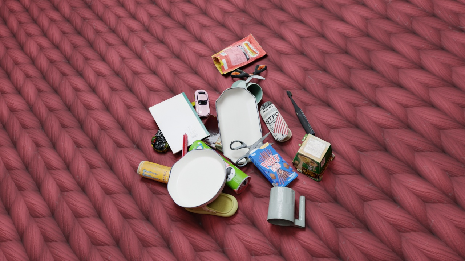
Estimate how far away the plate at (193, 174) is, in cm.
106.9
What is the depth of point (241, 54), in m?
1.341
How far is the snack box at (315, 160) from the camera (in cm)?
109.8
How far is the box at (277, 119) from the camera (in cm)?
121.5
